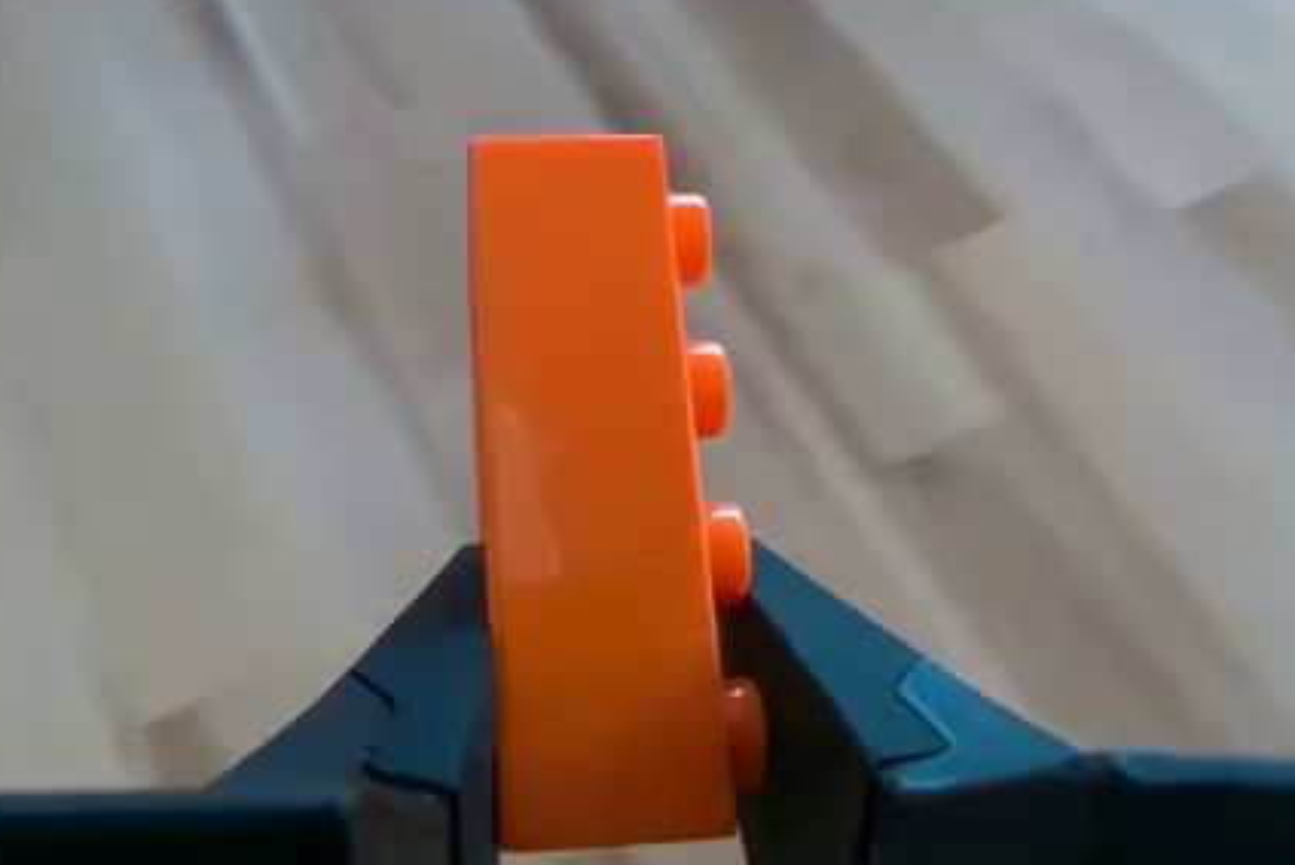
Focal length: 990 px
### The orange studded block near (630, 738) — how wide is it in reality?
The estimated width of the orange studded block near (630, 738) is 0.8 inches.

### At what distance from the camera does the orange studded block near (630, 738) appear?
In this image, the depth of the orange studded block near (630, 738) is roughly 3.3 inches.

